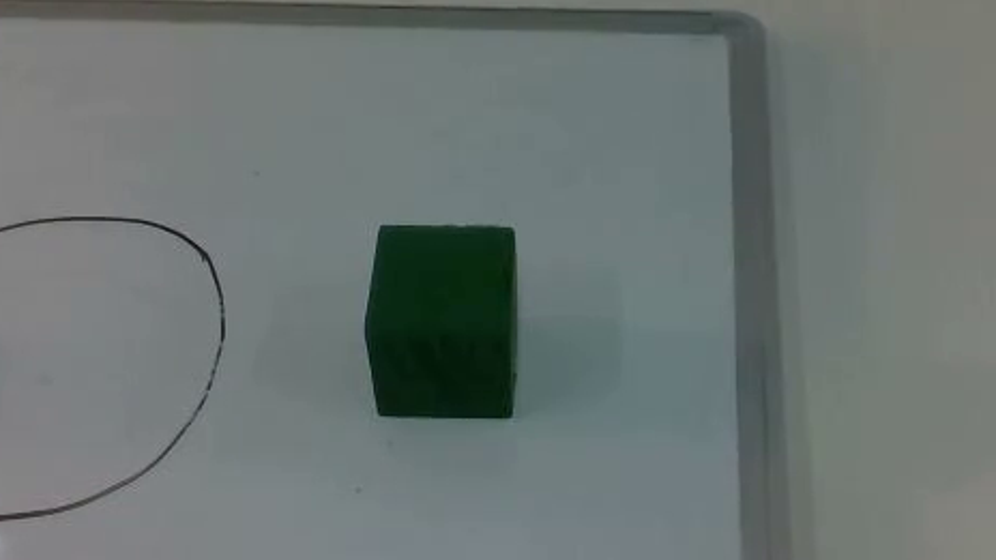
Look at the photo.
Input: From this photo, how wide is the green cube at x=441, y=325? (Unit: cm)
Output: 5.0 cm
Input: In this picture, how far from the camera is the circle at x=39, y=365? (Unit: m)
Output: 0.497 m
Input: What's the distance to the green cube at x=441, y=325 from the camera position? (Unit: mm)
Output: 434 mm
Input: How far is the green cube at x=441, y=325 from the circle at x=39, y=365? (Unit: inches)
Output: 6.6 in
